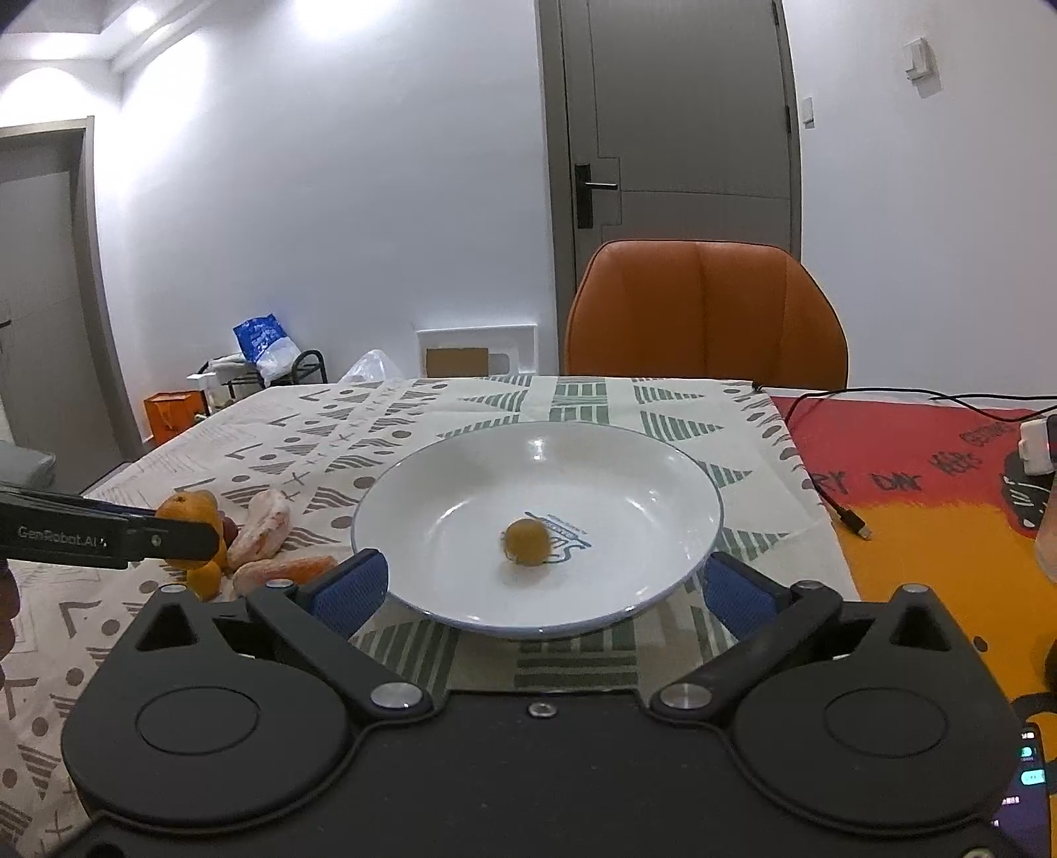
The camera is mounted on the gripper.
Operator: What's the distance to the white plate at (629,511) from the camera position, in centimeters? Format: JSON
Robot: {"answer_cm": 30.7}
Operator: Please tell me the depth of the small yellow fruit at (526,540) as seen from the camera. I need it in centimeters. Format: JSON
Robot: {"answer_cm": 26.7}
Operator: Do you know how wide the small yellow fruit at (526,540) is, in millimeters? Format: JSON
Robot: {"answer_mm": 26}
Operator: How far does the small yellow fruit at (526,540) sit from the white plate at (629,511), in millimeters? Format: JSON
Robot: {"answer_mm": 76}
